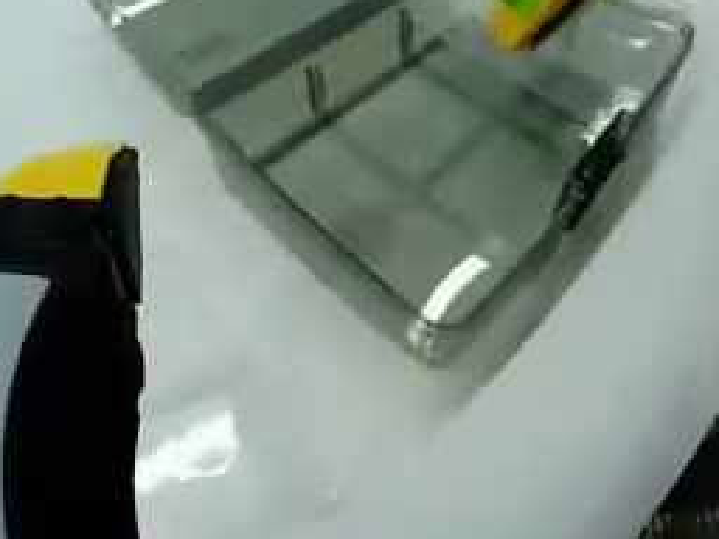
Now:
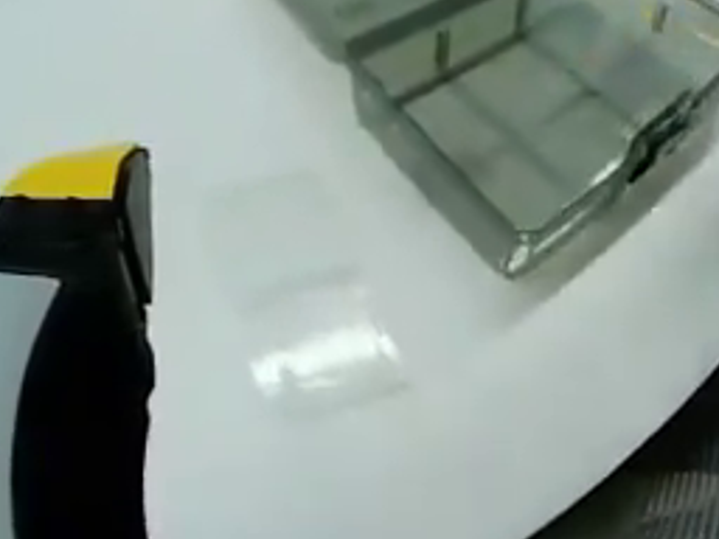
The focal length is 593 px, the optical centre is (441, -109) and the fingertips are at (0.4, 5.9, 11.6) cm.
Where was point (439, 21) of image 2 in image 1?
[307, 54]
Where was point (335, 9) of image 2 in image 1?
[183, 51]
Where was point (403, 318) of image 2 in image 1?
[310, 424]
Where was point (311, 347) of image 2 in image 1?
[215, 462]
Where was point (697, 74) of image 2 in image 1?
[629, 88]
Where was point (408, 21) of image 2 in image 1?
[272, 57]
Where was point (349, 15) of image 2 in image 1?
[200, 57]
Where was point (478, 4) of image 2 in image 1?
[353, 29]
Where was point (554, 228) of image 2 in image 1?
[472, 300]
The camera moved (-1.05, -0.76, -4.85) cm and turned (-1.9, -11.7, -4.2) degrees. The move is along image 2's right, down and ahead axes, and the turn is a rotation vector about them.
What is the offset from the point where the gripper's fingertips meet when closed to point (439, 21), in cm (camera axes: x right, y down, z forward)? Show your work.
In image 1: (307, 54)
Lens distortion: too large to triangulate
Depth: about 27.6 cm
Right of the camera = (x - centre x) * depth / focal length = (439 - 441) * 27.6 / 593 = -0.1 cm
Down from the camera = (y - centre y) * depth / focal length = (21 - (-109)) * 27.6 / 593 = 6.1 cm
From the fingertips = (right, down, depth) - fingertips = (-0.1, 6.1, 27.6) - (0.4, 5.9, 11.6) = (-0.5, 0.2, 16.0) cm
Is that point where the fingertips would close? no
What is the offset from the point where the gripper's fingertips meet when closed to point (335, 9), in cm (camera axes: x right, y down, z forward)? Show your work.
In image 1: (183, 51)
Lens distortion: too large to triangulate
Depth: about 28.8 cm
Right of the camera: about -5.3 cm
Down from the camera: about 5.9 cm
From the fingertips = (right, down, depth) - fingertips = (-5.3, 5.9, 28.8) - (0.4, 5.9, 11.6) = (-5.7, 0.0, 17.2) cm
Is that point where the fingertips would close? no
